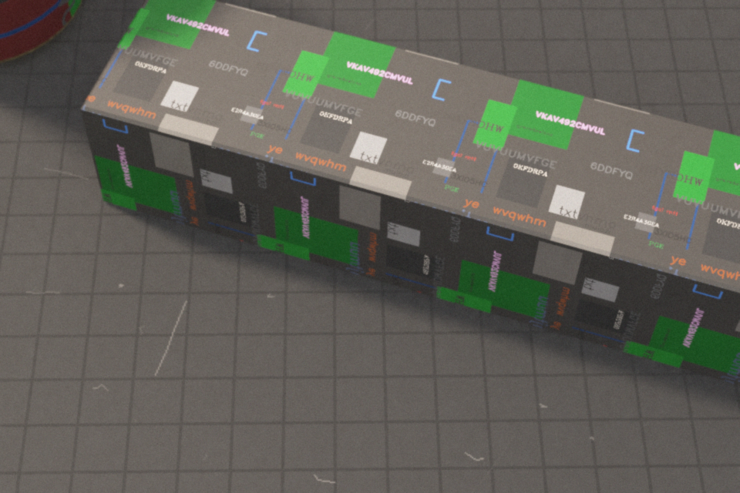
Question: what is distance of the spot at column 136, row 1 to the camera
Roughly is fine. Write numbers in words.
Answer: Four hundred twenty-eight millimetres

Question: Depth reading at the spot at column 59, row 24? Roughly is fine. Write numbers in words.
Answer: Four hundred twelve millimetres

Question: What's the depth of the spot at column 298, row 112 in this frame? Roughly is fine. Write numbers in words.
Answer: Three hundred fifty millimetres

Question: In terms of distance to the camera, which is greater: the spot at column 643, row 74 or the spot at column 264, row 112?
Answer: The spot at column 643, row 74

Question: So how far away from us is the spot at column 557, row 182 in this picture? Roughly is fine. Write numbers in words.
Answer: Three hundred thirty-nine millimetres

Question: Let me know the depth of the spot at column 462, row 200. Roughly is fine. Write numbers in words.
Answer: Three hundred thirty-five millimetres

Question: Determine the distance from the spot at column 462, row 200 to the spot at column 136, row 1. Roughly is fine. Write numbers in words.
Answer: One hundred forty-nine millimetres

